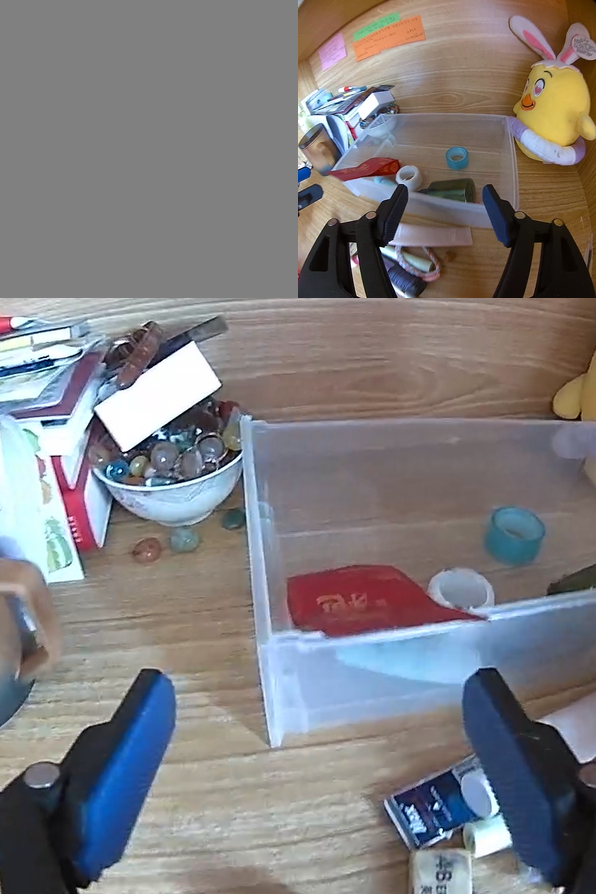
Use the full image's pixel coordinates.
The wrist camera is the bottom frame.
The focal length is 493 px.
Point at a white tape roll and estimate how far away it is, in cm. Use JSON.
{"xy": [461, 589], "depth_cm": 25.0}
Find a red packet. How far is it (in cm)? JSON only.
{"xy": [353, 597], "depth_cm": 20.5}
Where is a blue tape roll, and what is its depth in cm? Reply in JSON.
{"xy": [514, 535], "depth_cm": 30.7}
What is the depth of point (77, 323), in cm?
27.1
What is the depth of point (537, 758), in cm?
7.6
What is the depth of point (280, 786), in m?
0.196
